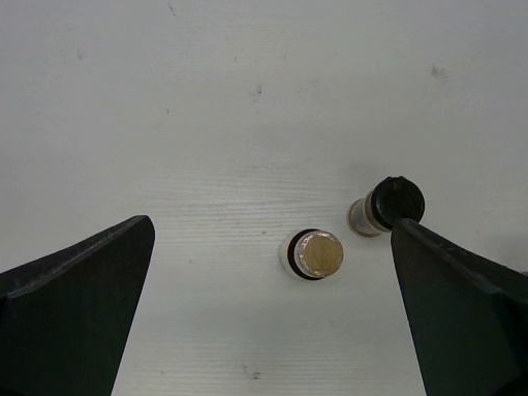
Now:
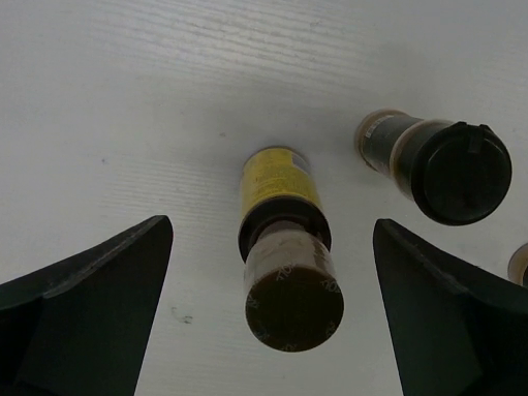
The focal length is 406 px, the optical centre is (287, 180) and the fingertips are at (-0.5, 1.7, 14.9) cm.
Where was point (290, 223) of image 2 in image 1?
[315, 231]
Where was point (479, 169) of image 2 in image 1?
[404, 196]
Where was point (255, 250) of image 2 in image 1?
[297, 245]
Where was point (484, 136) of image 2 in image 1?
[402, 180]
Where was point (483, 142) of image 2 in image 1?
[402, 182]
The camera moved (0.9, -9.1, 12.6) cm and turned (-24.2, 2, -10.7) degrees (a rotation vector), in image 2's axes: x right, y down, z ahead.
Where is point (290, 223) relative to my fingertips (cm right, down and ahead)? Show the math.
Same point in image 1: (315, 231)
Lens distortion: small
Corrected for the turn = (315, 231) rotated by (24.2, -2, 10.7) degrees = (308, 60)
Parallax in y = 60 - 223 = -163 px
Pixels from centre = 60 - 180 = -120 px
Depth = (focal length · move down - pixels from centre · move ahead) / parallax = (406 · (-9.1) - (-120) · 12.6) / (-163) = (-3694.6 - (-1512)) / (-163) = -2182.6 / (-163) = 13.4 cm
Right of the camera = (x - centre x) · depth / focal length = (290 - 287) · 13.4 / 406 = 0.1 cm
Down from the camera = (y - centre y) · depth / focal length = (223 - 180) · 13.4 / 406 = 1.4 cm
Offset = (right, down, depth) - fingertips = (0.1, 1.4, 13.4) - (-0.5, 1.7, 14.9) = (0.6, -0.3, -1.5) cm
Between the fingers? maybe
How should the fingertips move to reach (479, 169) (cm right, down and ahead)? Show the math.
Same point in image 1: (404, 196)
Lens distortion: small
Corrected for the turn = (404, 196) rotated by (24.2, -2, 10.7) degrees = (407, 41)
Parallax in y = 41 - 169 = -128 px
Pixels from centre = 41 - 180 = -139 px
Depth = (focal length · move down - pixels from centre · move ahead) / parallax = (406 · (-9.1) - (-139) · 12.6) / (-128) = (-3694.6 - (-1751.4)) / (-128) = -1943.2 / (-128) = 15.2 cm
Right of the camera = (x - centre x) · depth / focal length = (479 - 287) · 15.2 / 406 = 7.2 cm
Down from the camera = (y - centre y) · depth / focal length = (169 - 180) · 15.2 / 406 = -0.4 cm
Offset = (right, down, depth) - fingertips = (7.2, -0.4, 15.2) - (-0.5, 1.7, 14.9) = (7.7, -2.1, 0.3) cm
Between the fingers? no
